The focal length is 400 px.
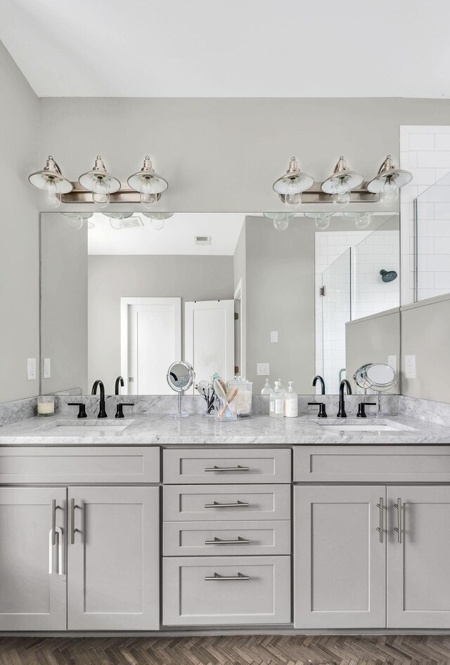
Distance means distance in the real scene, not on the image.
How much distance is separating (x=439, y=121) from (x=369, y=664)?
2.74m

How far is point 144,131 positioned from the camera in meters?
2.36

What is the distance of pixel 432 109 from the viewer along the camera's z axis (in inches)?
93.0

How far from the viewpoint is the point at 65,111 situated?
7.72ft

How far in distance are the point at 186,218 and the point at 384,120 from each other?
1296 mm

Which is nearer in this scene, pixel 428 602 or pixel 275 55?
pixel 428 602

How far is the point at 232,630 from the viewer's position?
5.72 ft

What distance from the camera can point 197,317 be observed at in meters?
2.37

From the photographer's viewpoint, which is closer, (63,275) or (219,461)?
(219,461)

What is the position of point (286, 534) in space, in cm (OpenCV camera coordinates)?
(26, 86, 171)

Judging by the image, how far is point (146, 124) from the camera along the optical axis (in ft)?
7.75

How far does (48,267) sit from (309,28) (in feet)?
5.99

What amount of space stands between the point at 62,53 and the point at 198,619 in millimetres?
2718

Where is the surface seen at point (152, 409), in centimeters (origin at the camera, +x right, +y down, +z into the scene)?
(-42, 45, 234)

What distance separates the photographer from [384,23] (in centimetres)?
186

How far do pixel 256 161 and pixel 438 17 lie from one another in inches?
41.0

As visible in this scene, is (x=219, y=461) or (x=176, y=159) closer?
(x=219, y=461)

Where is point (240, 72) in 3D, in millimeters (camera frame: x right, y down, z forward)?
(85, -1394, 2166)

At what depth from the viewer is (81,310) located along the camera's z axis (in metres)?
2.35

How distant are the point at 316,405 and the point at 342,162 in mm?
1357

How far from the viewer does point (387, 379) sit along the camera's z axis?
2266 mm
